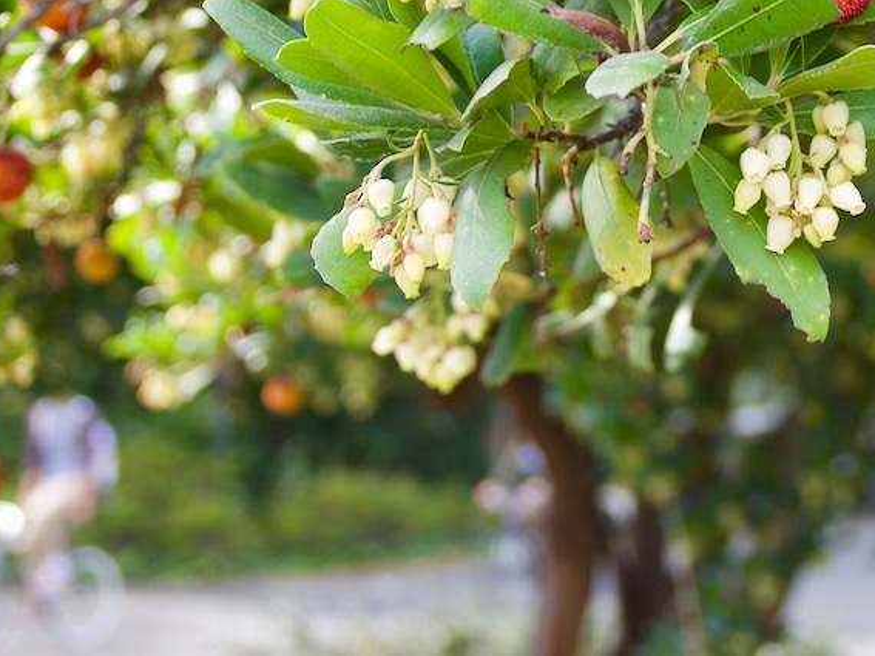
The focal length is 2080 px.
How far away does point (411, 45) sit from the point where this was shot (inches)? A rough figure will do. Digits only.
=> 21
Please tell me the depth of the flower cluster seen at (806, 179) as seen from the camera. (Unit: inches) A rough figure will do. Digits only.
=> 20
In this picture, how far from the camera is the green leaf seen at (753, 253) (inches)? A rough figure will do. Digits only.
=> 21
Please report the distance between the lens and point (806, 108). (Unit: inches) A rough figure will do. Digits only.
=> 21
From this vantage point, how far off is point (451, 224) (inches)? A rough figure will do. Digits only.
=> 21
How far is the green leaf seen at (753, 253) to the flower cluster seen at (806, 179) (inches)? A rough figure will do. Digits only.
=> 1
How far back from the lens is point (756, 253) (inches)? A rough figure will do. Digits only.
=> 21
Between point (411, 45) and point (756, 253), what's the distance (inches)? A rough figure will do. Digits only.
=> 4
